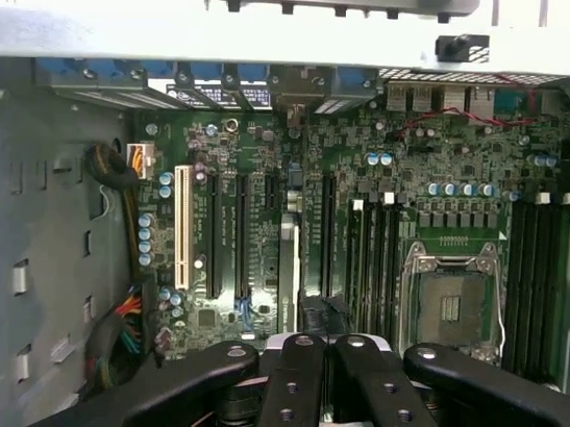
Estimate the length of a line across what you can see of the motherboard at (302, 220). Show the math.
True size ≈ 27.4 cm
Opposite edges: (139, 219), (514, 223)
Size in pixels = sqrt((514 - 139)^2 + (223 - 219)^2) = 375 px
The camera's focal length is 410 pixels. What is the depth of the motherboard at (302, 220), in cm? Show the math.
Depth = focal length * true size / size in pixels = 410 * 27.4 / 375 = 30.0 cm
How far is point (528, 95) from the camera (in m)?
0.292
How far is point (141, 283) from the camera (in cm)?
27.6
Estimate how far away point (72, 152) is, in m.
0.214
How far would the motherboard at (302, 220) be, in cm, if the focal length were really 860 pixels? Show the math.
Depth = focal length * true size / size in pixels = 860 * 27.4 / 375 = 62.8 cm
